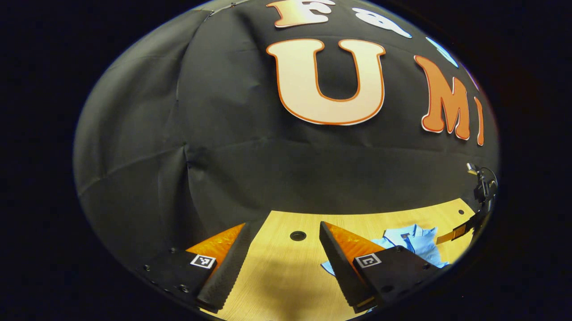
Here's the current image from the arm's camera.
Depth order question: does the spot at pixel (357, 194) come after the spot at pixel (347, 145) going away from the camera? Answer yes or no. Yes.
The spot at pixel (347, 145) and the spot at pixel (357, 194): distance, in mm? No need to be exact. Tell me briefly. Approximately 211 mm.
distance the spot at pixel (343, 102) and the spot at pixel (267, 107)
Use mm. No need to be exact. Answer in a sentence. They're about 227 mm apart.
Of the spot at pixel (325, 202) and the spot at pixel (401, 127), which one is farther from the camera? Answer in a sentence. The spot at pixel (325, 202) is further.
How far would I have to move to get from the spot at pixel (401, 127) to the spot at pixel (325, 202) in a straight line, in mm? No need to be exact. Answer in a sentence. It's about 395 mm.
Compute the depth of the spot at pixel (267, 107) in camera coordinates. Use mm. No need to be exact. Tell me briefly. Estimated at 408 mm.
